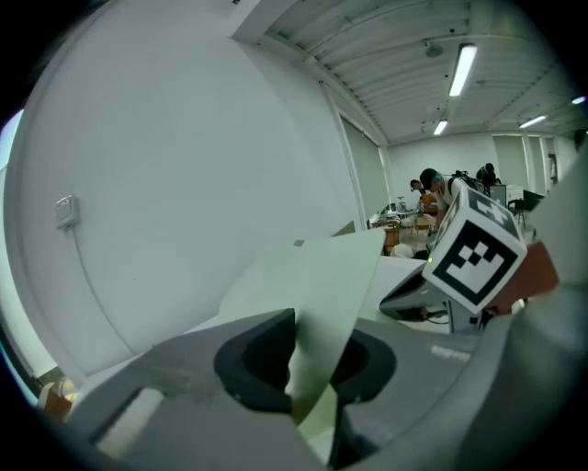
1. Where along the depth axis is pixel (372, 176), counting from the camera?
About 250.8 centimeters
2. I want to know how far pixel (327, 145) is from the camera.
About 104.2 centimeters
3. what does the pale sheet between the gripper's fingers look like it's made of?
it looks like paper or thin card.
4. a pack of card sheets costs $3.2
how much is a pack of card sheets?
$3.2
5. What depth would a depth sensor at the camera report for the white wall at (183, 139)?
About 36.6 centimeters
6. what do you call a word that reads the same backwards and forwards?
it's called a palindrome.
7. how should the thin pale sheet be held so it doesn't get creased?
gently, with a light grip
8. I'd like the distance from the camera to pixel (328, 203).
About 100.6 centimeters
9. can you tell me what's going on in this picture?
a gripper with dark fingertips is by a pale sheet in a white-walled room, with a black-and-white marker cube to the right and people in the background.
